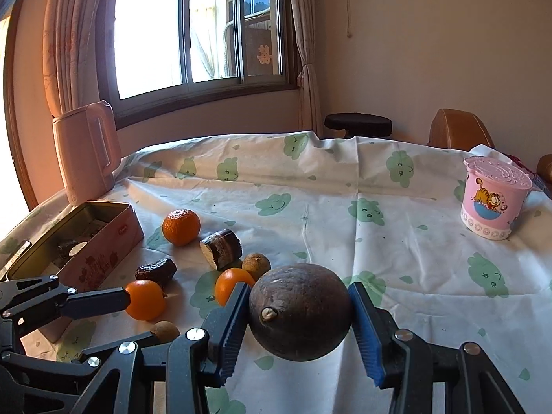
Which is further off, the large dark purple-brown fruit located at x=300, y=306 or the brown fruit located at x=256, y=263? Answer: brown fruit
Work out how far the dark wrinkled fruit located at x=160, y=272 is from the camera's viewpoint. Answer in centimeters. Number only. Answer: 19.0
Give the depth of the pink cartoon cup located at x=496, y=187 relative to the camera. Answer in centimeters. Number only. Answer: 20.5
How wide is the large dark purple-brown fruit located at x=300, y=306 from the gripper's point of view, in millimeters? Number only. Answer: 45
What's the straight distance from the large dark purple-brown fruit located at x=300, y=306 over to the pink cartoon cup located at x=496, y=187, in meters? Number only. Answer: 0.266
